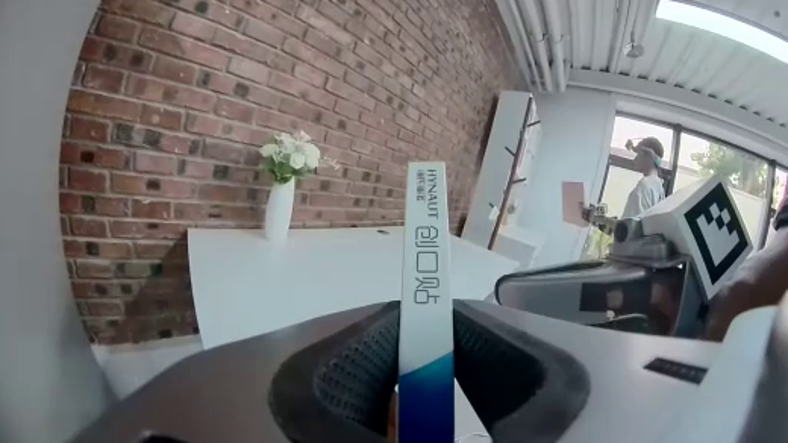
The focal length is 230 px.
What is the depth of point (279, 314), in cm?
33.5
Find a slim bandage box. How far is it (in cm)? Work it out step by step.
Pixel: (428, 243)
Endpoints: (400, 312), (452, 312)
Span in pixels = 452 - 400 = 52 px
True span ~ 2.2 cm
Distance = focal length * true span / span in pixels = 230 * 2.2 / 52 = 9.7 cm
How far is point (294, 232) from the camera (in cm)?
69.8
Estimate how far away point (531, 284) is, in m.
0.144
